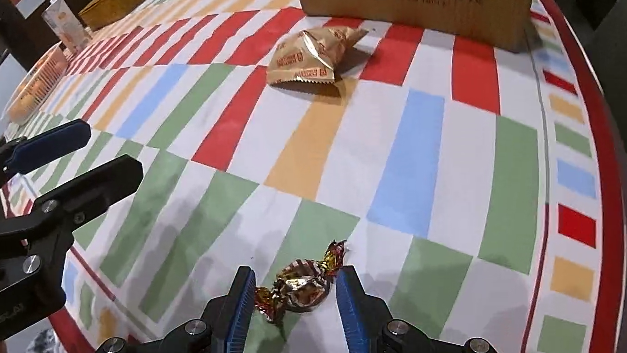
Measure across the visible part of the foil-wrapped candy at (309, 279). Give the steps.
Real span ≈ 5.4 cm
Endpoints: (263, 314), (343, 254)
Apparent span = √((343 − 263)² + (314 − 254)²) = 100 px
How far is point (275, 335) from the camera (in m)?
0.14
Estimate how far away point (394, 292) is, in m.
0.14
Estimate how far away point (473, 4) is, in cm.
16.7
